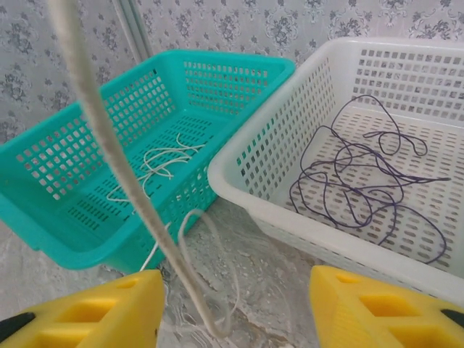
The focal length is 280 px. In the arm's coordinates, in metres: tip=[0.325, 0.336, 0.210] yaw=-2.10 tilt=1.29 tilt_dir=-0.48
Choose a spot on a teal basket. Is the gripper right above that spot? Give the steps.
Teal basket: pixel (199, 94)
Where the gripper would land: below the image
Gap right in the image ≈ -0.081 m
Gap up in the image ≈ 0.423 m
Image right, in the arm's axes = (cos(yaw), sin(yaw)) = (cos(-2.10), sin(-2.10)) = (-0.505, -0.863)
Image up, in the arm's axes = (-sin(yaw), cos(yaw)) = (0.863, -0.505)
Move = gap right × image right + gap up × image up = -0.081 × (-0.505, -0.863) + 0.423 × (0.863, -0.505) = (0.406, -0.144) m
New position = tip + move = (0.325, 0.336) + (0.406, -0.144) = (0.731, 0.192) m
Length of the move = √(0.406² + (-0.144)²) = 0.431 m
Lined up (within 0.02 m)? 0.431 ≥ 0.02, so no
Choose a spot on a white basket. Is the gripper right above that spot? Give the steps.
White basket: pixel (415, 75)
Where the gripper would land: below the image
Gap right in the image ≈ 0.240 m
Gap up in the image ≈ 0.336 m
Image right, in the arm's axes = (cos(yaw), sin(yaw)) = (cos(-2.10), sin(-2.10)) = (-0.505, -0.863)
Image up, in the arm's axes = (-sin(yaw), cos(yaw)) = (0.863, -0.505)
Move = gap right × image right + gap up × image up = 0.240 × (-0.505, -0.863) + 0.336 × (0.863, -0.505) = (0.169, -0.377) m
New position = tip + move = (0.325, 0.336) + (0.169, -0.377) = (0.494, -0.041) m
Length of the move = √(0.169² + (-0.377)²) = 0.413 m
Lined up (within 0.02 m)? 0.413 ≥ 0.02, so no
